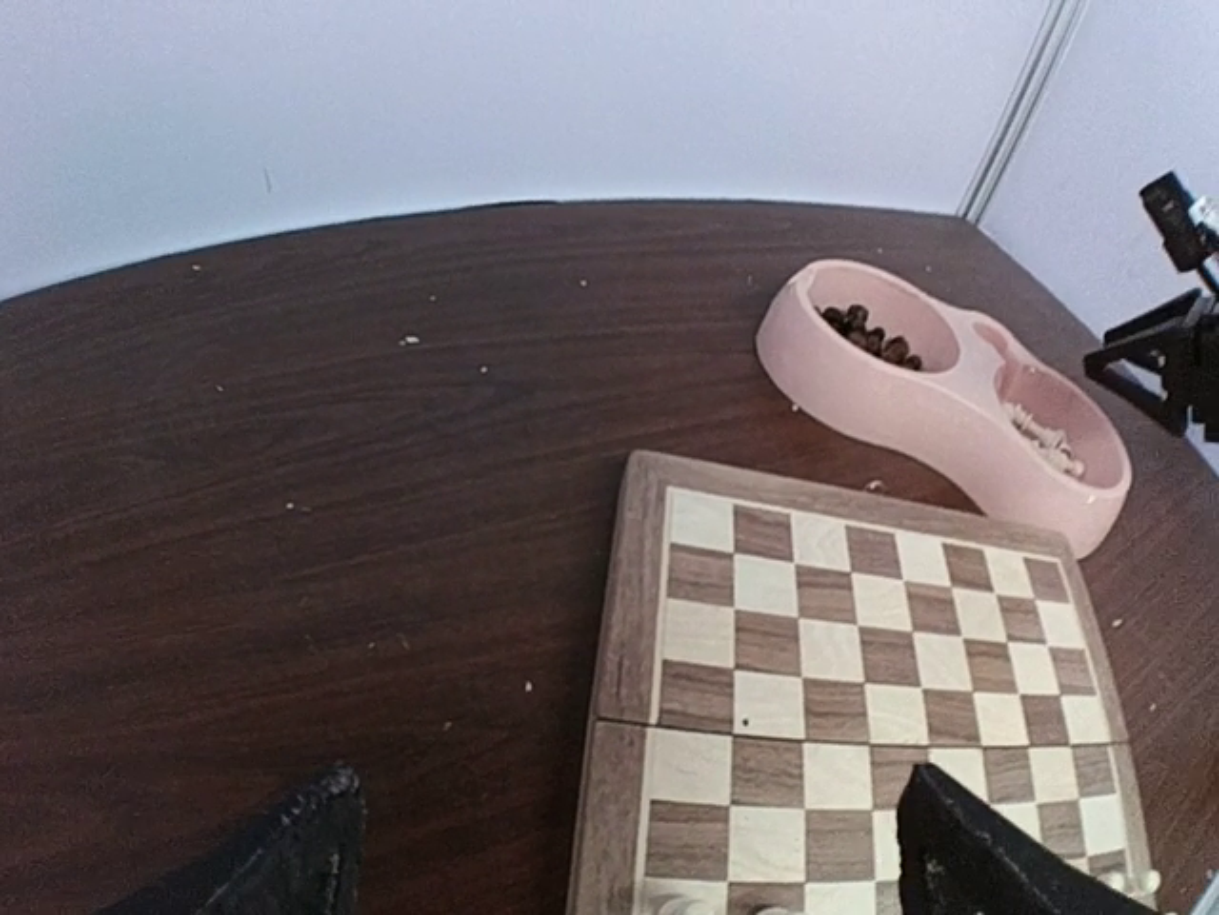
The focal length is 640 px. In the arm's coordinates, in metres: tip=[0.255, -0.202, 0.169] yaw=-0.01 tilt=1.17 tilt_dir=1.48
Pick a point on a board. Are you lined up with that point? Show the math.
Board: pixel (810, 639)
Where the gripper would land if it went straight down: (550, 892)
Error right in the image: about 0.106 m
Error up in the image: about 0.107 m
Image right, in the arm's axes = (cos(yaw), sin(yaw)) = (cos(-0.01), sin(-0.01)) = (1.000, -0.010)
Image up, in the arm's axes = (-sin(yaw), cos(yaw)) = (0.010, 1.000)
Move = error right * image right + error up * image up = 0.106 * (1.000, -0.010) + 0.107 * (0.010, 1.000) = (0.107, 0.106) m
New position = tip + move = (0.255, -0.202) + (0.107, 0.106) = (0.362, -0.096) m
Length of the move = sqrt(0.107^2 + 0.106^2) = 0.151 m
Lined up (within 0.02 m)? 0.151 >= 0.02, so no
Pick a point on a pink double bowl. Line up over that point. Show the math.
Pink double bowl: pixel (941, 414)
Where the gripper would land if it went straight down: (550, 892)
Error right in the image: about 0.223 m
Error up in the image: about 0.263 m
Image right, in the arm's axes = (cos(yaw), sin(yaw)) = (cos(-0.01), sin(-0.01)) = (1.000, -0.010)
Image up, in the arm's axes = (-sin(yaw), cos(yaw)) = (0.010, 1.000)
Move = error right * image right + error up * image up = 0.223 * (1.000, -0.010) + 0.263 * (0.010, 1.000) = (0.226, 0.261) m
New position = tip + move = (0.255, -0.202) + (0.226, 0.261) = (0.481, 0.059) m
Length of the move = sqrt(0.226^2 + 0.261^2) = 0.345 m
Lined up to begin with (within 0.02 m)? 0.345 >= 0.02, so no
